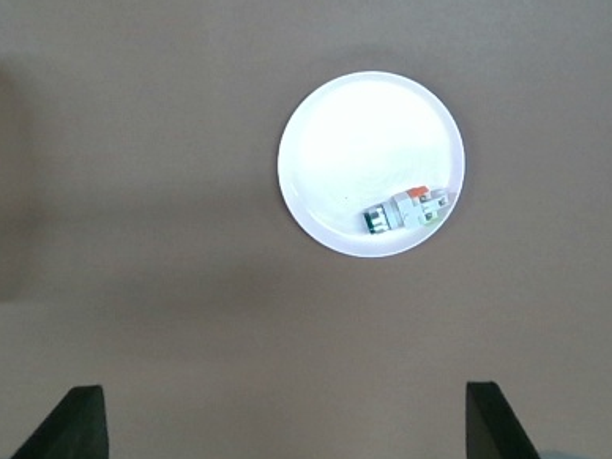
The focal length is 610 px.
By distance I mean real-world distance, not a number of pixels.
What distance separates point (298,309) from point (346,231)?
Approximately 0.099 m.

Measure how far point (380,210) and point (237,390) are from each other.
Approximately 0.251 m.

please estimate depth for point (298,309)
Approximately 0.652 m.

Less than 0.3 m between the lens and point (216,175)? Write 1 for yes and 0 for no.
0

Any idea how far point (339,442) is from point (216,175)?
Approximately 0.318 m.

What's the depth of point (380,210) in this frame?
Approximately 0.600 m.

